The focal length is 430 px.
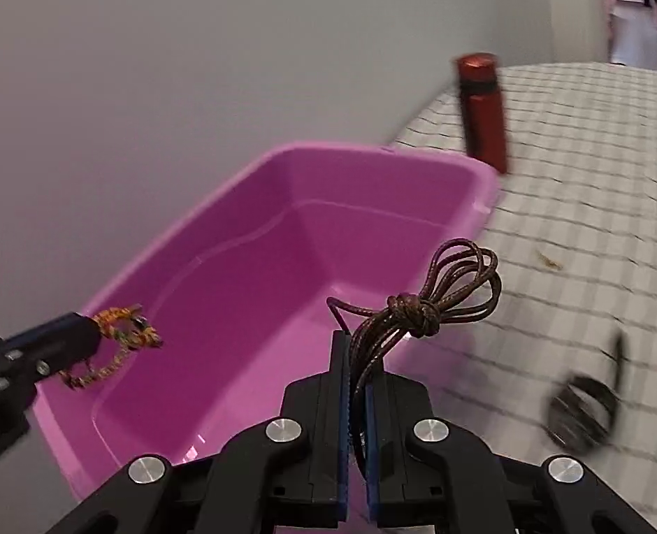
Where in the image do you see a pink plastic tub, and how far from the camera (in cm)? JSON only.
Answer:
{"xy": [237, 197], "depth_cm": 41.2}

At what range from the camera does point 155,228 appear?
460mm

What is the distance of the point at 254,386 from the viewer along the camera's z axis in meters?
0.446

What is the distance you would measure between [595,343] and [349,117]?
1.647ft

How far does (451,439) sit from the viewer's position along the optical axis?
74 millimetres

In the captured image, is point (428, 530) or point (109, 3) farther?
point (109, 3)

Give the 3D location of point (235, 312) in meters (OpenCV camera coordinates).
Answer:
(-0.096, 0.048, 0.440)

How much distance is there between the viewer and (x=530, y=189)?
56.0cm

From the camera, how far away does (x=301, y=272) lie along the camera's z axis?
19.44 inches

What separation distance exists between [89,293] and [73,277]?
28mm

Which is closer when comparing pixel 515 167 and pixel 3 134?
pixel 3 134

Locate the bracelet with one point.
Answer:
[119, 330]

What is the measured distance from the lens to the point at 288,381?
440 mm

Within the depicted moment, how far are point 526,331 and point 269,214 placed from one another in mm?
293

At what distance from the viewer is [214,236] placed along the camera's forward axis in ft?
1.318

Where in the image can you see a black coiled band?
[583,403]

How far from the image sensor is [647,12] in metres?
3.209

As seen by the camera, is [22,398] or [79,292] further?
[79,292]

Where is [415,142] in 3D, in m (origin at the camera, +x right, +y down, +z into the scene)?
(0.156, -0.224, 0.741)

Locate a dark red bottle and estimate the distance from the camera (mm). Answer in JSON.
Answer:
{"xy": [481, 109], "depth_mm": 532}

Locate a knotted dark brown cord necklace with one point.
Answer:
(433, 301)

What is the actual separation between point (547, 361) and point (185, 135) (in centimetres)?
45.5
